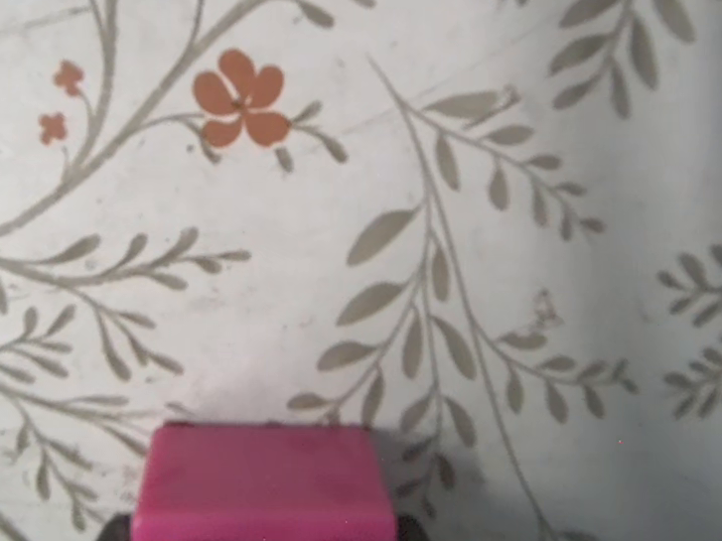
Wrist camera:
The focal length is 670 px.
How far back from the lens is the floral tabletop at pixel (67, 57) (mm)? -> 82 mm.
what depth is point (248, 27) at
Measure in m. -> 0.08 m.
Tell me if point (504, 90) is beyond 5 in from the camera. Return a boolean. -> False
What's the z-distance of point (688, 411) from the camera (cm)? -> 11 cm.
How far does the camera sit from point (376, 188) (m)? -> 0.09 m.
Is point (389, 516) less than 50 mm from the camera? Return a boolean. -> False
